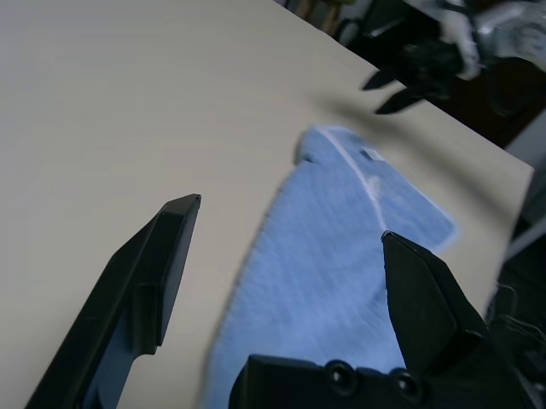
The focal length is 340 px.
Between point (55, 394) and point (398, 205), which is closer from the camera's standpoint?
point (55, 394)

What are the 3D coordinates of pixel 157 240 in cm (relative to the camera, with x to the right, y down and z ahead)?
(-3.1, 0.9, 9.0)

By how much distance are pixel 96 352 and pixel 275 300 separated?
0.644 ft

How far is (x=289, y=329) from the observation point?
0.24 m

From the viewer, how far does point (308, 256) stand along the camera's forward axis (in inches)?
11.10

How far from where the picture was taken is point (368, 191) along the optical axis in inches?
14.33

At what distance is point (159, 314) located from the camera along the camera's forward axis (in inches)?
3.19

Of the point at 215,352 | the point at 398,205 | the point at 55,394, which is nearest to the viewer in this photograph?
the point at 55,394

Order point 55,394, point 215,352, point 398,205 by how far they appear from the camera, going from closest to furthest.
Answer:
point 55,394 → point 215,352 → point 398,205

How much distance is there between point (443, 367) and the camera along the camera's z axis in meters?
0.09

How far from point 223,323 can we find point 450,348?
0.569ft

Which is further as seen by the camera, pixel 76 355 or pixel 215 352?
pixel 215 352

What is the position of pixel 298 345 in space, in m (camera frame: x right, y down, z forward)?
(0.017, 0.095, 0.229)

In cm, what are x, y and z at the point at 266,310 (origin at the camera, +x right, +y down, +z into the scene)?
(-0.5, 7.5, 24.3)

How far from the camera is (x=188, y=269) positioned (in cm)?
25.1

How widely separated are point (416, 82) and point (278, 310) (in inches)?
12.84

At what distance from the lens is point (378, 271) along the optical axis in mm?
292

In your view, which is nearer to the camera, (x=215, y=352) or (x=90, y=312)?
(x=90, y=312)

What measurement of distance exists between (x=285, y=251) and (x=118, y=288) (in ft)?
0.70

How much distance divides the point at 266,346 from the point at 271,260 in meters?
0.07

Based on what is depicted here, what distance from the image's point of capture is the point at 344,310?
25.6cm

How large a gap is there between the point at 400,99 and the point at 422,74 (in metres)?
0.04

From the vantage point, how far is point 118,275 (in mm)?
78
